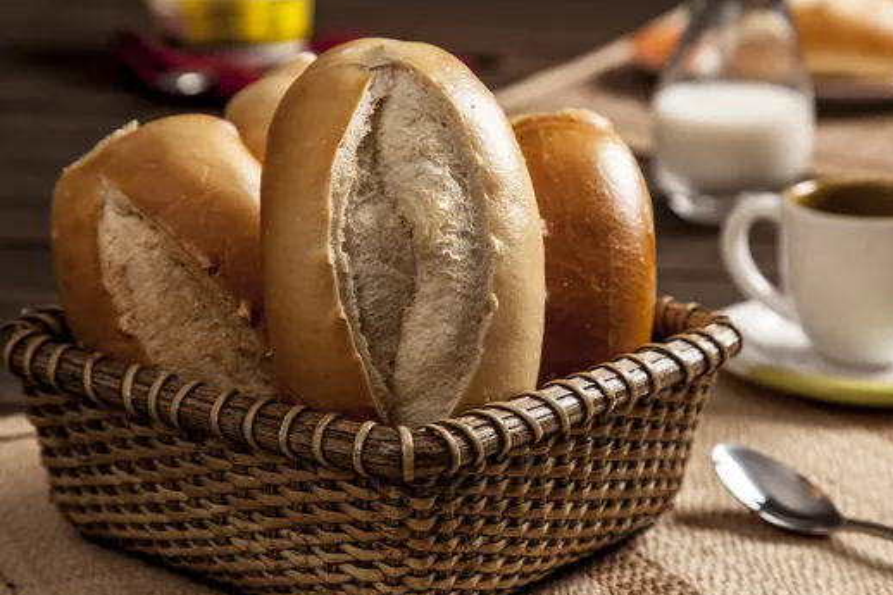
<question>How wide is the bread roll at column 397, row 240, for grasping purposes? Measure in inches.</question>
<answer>around 3.2 inches</answer>
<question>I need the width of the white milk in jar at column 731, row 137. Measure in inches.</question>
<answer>around 2.9 inches</answer>
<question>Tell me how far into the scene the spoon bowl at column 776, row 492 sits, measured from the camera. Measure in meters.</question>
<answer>around 0.773 meters</answer>
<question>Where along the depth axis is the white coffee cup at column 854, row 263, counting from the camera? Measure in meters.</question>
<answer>around 0.855 meters</answer>
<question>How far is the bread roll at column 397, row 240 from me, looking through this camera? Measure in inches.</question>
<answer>around 27.2 inches</answer>
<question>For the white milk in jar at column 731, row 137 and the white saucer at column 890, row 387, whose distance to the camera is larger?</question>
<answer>the white milk in jar</answer>
